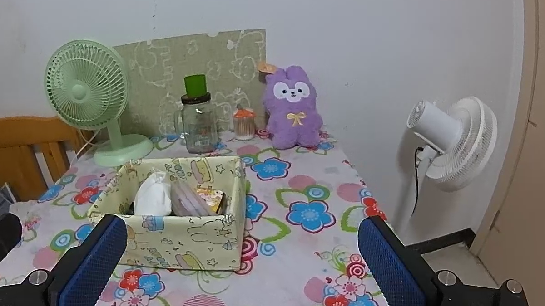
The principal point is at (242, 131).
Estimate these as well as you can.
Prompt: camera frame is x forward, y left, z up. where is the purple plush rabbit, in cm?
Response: [67.1, -11.8, 10.2]

